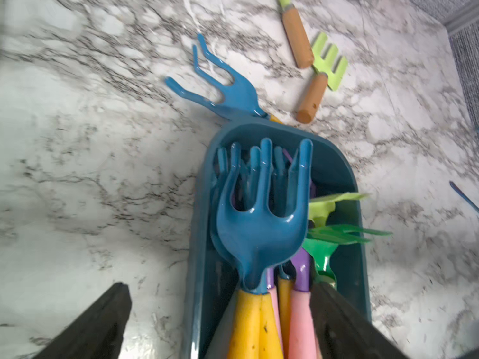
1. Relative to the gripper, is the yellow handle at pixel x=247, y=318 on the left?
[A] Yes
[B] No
B
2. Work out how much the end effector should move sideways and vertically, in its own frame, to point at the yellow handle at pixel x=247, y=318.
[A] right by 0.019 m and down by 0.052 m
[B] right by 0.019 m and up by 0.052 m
A
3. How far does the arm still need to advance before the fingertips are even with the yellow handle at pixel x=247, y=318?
0.020 m.
